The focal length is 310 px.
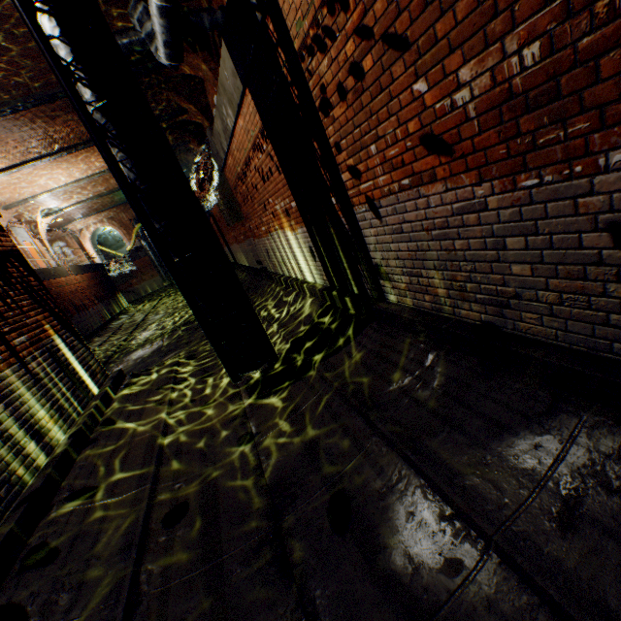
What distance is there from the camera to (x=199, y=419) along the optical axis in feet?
16.3

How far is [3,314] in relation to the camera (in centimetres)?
456

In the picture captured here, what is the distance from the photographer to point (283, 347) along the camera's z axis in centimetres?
599

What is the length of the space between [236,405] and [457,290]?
3.78 meters

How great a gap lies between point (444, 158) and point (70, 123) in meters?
18.3

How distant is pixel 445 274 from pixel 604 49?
174 centimetres

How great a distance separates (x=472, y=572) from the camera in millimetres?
1802

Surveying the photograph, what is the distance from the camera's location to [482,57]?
5.72 feet

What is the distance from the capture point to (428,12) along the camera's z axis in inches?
74.4

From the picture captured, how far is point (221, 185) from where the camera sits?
1216cm

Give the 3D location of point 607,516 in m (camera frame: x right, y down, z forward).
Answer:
(1.52, 1.05, 1.59)

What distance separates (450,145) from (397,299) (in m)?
2.01

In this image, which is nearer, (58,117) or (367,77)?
(367,77)

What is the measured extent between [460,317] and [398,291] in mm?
941

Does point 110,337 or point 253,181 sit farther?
point 110,337

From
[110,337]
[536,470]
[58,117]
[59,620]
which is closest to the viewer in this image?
[536,470]

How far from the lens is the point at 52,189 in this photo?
1938cm

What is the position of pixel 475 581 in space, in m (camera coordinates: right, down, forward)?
(0.94, 1.54, 1.76)

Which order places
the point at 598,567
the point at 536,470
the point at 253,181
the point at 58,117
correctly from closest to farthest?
the point at 598,567, the point at 536,470, the point at 253,181, the point at 58,117

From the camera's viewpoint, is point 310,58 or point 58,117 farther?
point 58,117

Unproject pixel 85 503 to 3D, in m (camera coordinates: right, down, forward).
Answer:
(-2.49, 2.14, 3.44)

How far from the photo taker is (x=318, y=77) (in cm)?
317

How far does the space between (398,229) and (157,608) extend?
3.83 meters
